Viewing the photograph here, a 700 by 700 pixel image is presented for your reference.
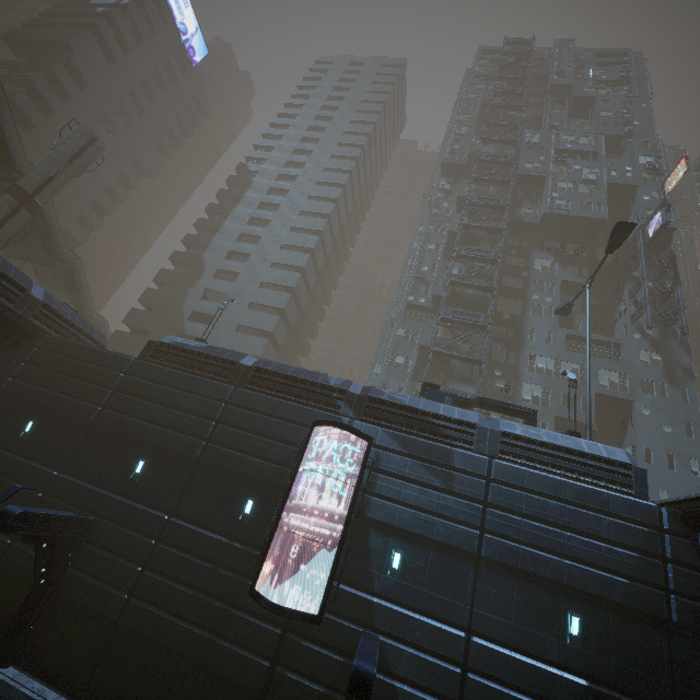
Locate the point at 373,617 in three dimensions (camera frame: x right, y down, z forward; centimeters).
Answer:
(81, 921, 1205)

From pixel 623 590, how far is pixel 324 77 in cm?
7639

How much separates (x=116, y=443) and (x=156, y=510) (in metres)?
3.90

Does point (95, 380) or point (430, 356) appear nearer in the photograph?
point (95, 380)

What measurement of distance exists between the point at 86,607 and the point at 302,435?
391 inches

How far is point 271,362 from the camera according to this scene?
18438 millimetres

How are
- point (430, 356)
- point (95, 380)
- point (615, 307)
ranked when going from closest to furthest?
point (95, 380) < point (430, 356) < point (615, 307)

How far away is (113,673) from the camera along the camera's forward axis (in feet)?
39.8

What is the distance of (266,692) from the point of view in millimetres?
11391

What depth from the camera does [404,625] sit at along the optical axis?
11.9 m

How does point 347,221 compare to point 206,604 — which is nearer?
point 206,604

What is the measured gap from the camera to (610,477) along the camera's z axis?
45.3 feet

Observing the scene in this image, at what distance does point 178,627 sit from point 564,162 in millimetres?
51632

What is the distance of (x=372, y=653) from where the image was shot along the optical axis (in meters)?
9.68

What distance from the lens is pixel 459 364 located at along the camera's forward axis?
30.6 m

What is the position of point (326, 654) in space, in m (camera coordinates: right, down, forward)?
(-0.78, 10.16, 11.68)

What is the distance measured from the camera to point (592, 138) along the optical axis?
137 ft

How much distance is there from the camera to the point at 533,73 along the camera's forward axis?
55906 millimetres

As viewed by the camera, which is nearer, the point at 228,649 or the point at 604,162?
the point at 228,649

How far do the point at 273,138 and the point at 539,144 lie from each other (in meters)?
37.6

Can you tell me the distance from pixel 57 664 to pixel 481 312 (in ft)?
116

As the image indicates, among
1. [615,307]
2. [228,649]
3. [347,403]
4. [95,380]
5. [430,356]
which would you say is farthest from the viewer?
[615,307]

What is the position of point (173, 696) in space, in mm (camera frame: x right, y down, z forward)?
(-5895, 11552, 11680)
